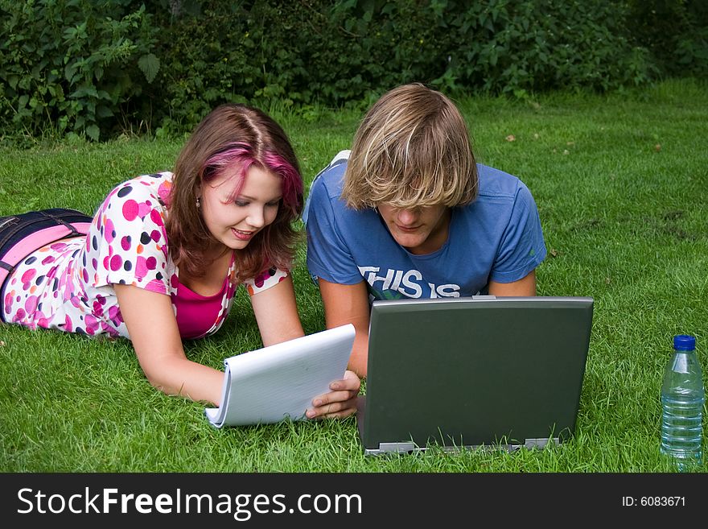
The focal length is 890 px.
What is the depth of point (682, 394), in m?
2.523
